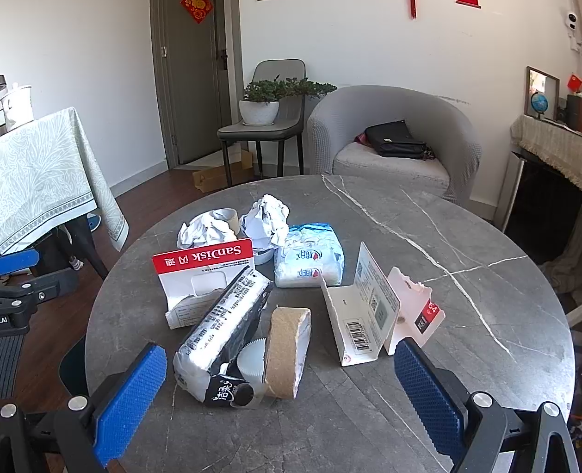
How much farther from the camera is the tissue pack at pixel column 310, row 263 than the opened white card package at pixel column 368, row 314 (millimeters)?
42 millimetres

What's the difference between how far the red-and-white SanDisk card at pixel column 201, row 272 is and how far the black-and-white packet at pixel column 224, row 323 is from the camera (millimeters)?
75 millimetres

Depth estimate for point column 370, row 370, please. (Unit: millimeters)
163 millimetres

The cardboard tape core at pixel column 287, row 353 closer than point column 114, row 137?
yes

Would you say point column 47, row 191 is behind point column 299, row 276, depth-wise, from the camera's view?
yes

